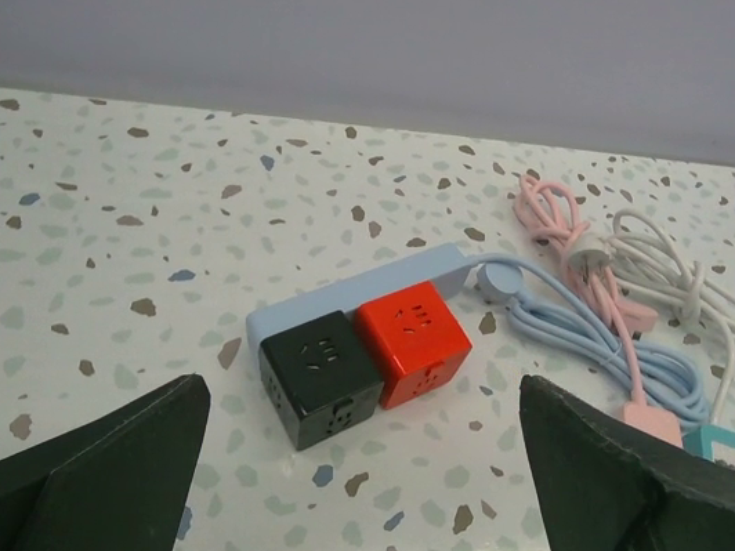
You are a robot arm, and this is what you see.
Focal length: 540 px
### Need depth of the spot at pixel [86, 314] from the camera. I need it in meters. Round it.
0.39

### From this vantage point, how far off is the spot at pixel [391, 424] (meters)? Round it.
0.38

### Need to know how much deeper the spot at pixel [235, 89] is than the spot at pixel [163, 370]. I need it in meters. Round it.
0.21

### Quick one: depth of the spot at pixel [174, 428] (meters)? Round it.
0.13

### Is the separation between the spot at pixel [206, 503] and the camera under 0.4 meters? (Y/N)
Y.

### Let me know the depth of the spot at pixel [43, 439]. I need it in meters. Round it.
0.33

